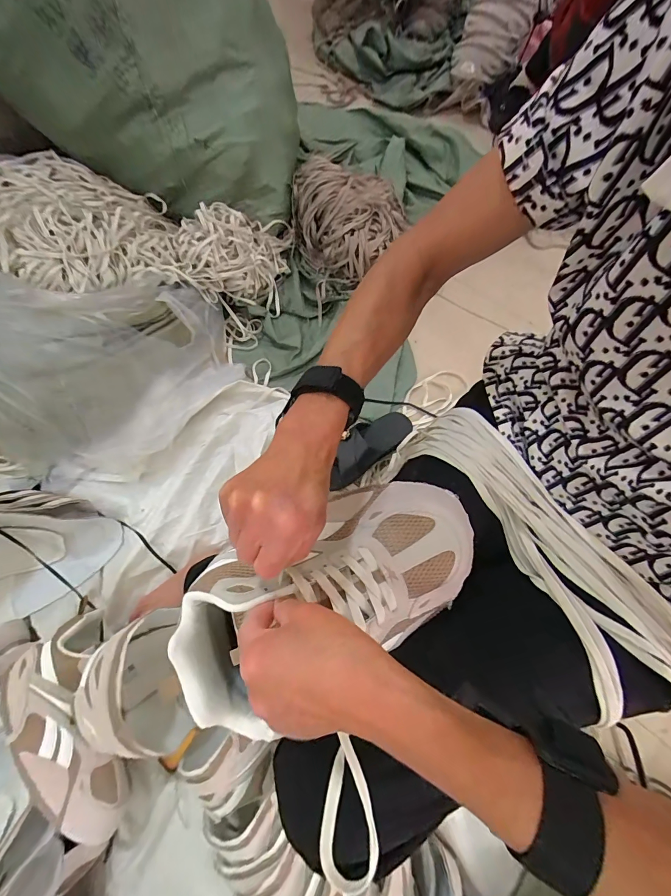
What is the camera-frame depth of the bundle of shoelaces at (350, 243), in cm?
83.1
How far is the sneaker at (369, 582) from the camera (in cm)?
31.1
